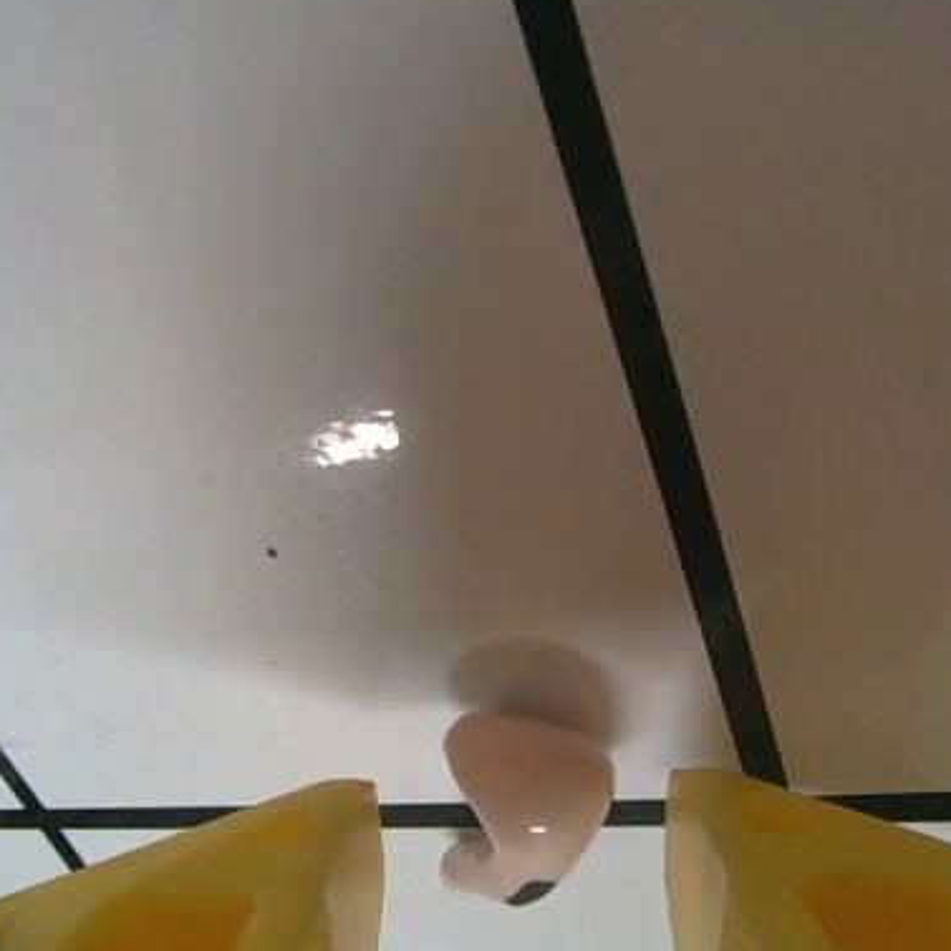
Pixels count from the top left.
If you scanned the image starting at its left edge, which would you reach last, the tile at (142, 271) or the earbud at (536, 778)?
A) the tile
B) the earbud
Answer: B)
Does a push to the left in the image carry the tile at (142, 271) away from or toward the earbud at (536, 778)?
A) away from
B) toward
Answer: A)
